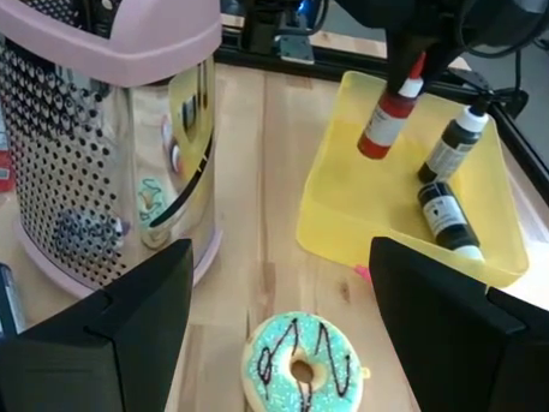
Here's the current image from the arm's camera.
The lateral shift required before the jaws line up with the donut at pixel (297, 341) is 2 centimeters to the right.
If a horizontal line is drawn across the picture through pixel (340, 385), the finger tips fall above it.
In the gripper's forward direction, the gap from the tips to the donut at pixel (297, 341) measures 12 centimeters.
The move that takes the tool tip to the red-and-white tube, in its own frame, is 13 centimeters to the right, 0 centimeters up and 29 centimeters forward.
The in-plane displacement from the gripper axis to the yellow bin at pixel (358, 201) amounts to 10 centimeters to the right and 10 centimeters down.
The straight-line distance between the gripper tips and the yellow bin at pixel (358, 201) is 33 centimeters.
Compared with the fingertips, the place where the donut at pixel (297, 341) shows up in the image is lower.
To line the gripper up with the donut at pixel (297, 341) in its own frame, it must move 13 centimeters down.
